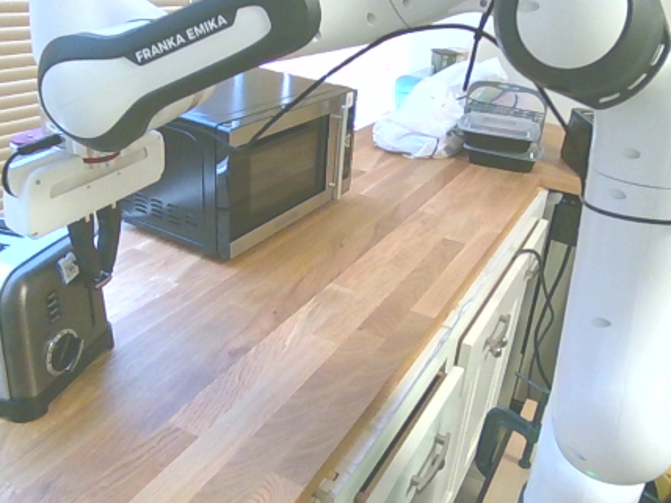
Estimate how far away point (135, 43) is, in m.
0.481
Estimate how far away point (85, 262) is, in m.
0.730
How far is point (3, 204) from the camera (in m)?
0.618
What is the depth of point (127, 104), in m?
0.501
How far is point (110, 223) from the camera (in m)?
0.736
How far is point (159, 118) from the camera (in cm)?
55.2
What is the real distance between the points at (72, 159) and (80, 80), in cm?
17.3
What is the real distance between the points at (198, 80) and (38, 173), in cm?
23.3
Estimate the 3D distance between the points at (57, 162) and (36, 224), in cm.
6.7
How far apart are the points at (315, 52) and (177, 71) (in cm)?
11.0
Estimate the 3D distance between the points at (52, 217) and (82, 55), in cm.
22.0
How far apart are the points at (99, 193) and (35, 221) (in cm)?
8.4
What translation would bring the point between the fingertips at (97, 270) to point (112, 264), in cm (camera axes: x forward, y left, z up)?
0.3, -1.6, 0.8
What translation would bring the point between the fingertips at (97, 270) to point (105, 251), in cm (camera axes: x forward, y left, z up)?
-0.4, -1.1, 2.3
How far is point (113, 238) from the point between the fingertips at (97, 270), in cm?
4.6
